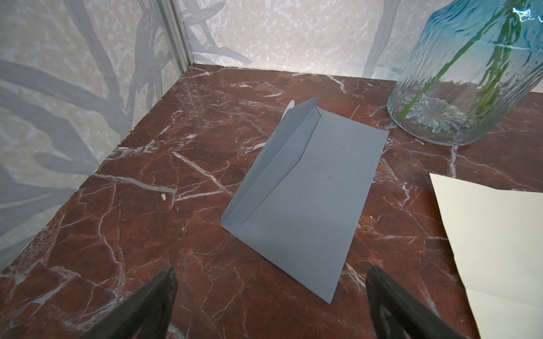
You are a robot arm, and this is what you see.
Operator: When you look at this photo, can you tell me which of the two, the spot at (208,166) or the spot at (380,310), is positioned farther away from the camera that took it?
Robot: spot at (208,166)
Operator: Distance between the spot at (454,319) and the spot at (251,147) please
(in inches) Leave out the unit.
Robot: 9.2
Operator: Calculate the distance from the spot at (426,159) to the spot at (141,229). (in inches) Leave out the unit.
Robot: 12.9
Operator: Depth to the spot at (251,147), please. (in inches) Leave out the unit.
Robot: 9.8
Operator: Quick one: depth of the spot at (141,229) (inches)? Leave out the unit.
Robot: 7.2
